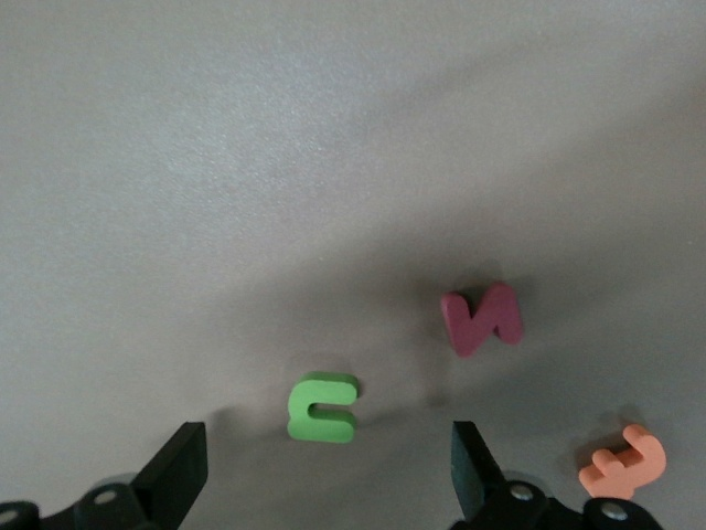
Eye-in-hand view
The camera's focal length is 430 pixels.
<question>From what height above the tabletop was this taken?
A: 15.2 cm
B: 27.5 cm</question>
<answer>A</answer>
